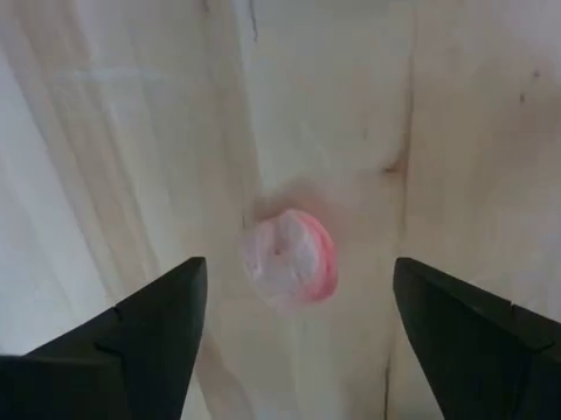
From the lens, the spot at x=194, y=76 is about 4 in away.
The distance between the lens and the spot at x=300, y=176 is 5 in.
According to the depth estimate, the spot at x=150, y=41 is 4 in from the camera.
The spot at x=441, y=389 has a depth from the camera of 3 in.
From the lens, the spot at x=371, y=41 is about 4 in away.
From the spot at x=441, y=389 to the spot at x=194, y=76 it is 4 in.
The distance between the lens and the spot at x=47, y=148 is 5 in.
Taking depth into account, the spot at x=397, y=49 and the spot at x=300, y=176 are 2 in apart.
